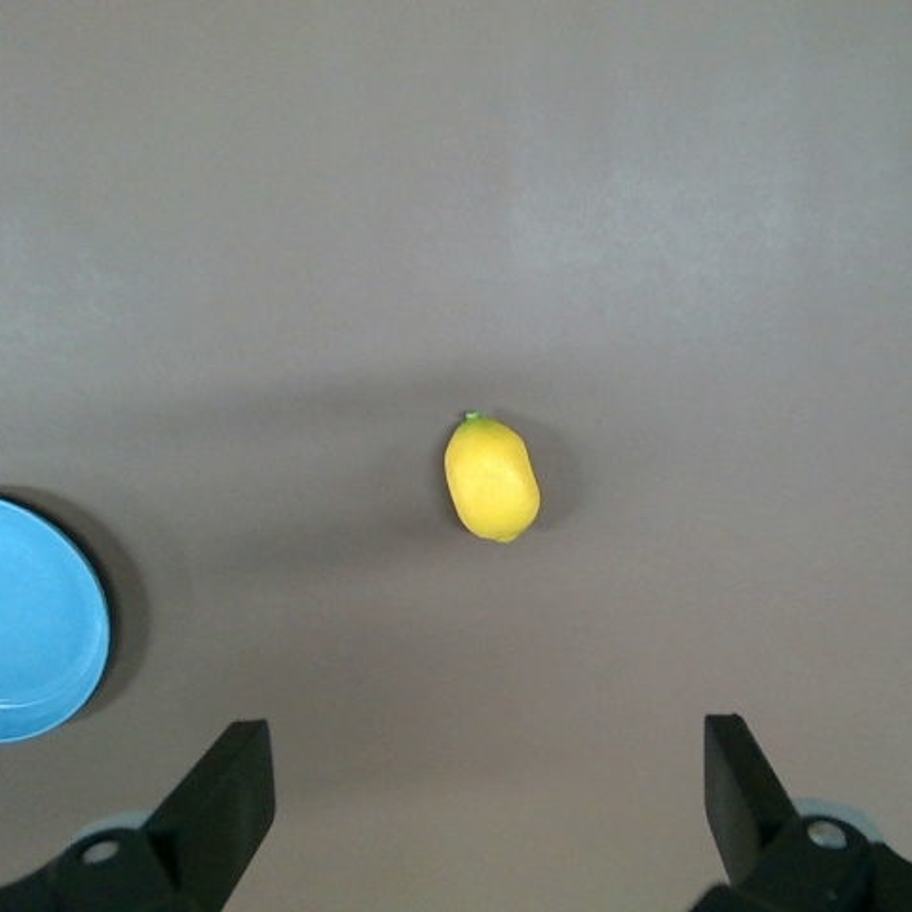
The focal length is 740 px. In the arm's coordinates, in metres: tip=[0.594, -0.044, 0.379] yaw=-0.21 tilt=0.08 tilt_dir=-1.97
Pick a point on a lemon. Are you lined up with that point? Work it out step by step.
Lemon: pixel (489, 474)
Where the gripper would land: (524, 446)
Offset right in the image ≈ -0.024 m
Offset up in the image ≈ -0.013 m
Image right, in the arm's axes = (cos(yaw), sin(yaw)) = (cos(-0.21), sin(-0.21)) = (0.978, -0.208)
Image up, in the arm's axes = (-sin(yaw), cos(yaw)) = (0.208, 0.978)
Move = offset right × image right + offset up × image up = -0.024 × (0.978, -0.208) + (-0.013) × (0.208, 0.978) = (-0.026, -0.008) m
New position = tip + move = (0.594, -0.044) + (-0.026, -0.008) = (0.568, -0.052) m
Length of the move = √((-0.026)² + (-0.008)²) = 0.027 m
Lined up (within 0.02 m)? 0.027 ≥ 0.02, so no
